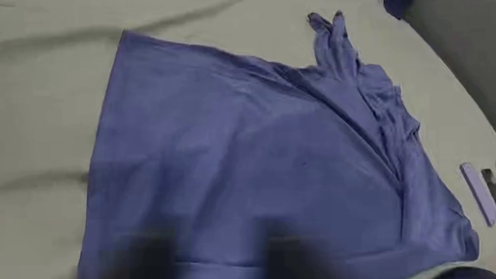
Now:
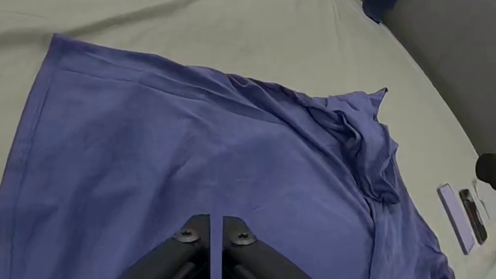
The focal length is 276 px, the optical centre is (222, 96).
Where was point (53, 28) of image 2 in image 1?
[118, 27]
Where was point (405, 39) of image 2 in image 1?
[426, 33]
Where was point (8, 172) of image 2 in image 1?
[100, 136]
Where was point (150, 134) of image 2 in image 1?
[215, 107]
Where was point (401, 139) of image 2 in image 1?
[423, 120]
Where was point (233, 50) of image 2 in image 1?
[272, 44]
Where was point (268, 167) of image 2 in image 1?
[310, 134]
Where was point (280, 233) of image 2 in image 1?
[324, 186]
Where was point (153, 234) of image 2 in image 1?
[224, 181]
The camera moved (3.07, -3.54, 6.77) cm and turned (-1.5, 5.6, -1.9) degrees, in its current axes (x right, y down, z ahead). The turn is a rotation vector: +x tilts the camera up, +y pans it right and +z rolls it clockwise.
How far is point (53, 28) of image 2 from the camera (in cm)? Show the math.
In image 1: (118, 27)
Lens distortion: too large to triangulate
Estimated depth ≈ 31.6 cm
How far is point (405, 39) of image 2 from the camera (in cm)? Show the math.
In image 1: (426, 33)
Lens distortion: too large to triangulate
Estimated depth ≈ 109.8 cm
